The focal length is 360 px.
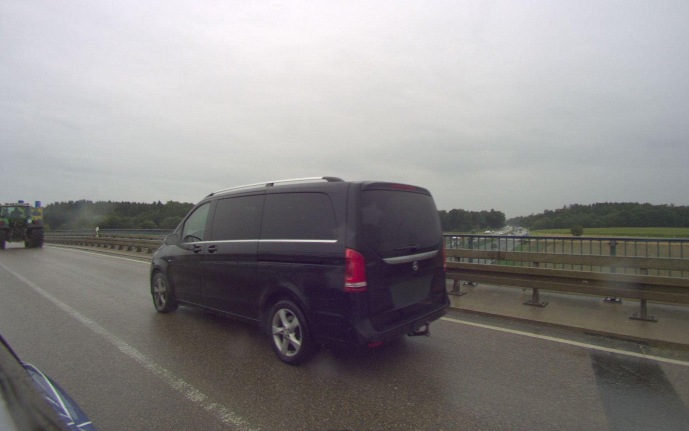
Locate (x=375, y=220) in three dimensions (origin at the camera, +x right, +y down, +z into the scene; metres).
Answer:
(0.29, 0.05, 2.88)

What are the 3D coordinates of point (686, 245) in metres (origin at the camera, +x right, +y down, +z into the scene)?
(5.02, 0.44, 5.17)

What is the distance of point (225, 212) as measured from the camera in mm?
4571

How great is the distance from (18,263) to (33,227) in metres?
13.7

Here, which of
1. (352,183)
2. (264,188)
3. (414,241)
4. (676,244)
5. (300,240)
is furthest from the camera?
(676,244)

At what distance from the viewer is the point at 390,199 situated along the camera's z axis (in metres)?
2.89

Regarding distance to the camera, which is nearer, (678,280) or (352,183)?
(352,183)

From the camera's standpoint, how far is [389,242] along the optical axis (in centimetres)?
276

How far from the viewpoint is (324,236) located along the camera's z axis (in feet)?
10.3

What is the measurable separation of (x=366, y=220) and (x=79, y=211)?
222 feet

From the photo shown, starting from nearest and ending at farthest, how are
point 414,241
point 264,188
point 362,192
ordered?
point 414,241 < point 362,192 < point 264,188

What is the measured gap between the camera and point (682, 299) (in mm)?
4347

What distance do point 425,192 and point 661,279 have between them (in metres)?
3.92

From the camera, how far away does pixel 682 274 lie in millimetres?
5172

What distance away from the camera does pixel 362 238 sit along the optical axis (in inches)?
117

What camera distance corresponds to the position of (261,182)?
4.30 meters

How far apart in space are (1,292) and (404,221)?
351 inches

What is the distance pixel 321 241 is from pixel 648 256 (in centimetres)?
454

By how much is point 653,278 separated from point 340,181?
4.30 meters

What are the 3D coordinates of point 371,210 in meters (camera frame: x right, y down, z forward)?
(0.28, -0.03, 3.02)

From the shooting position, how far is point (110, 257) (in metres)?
14.5

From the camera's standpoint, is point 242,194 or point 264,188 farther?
point 242,194

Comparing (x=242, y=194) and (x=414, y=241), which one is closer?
(x=414, y=241)
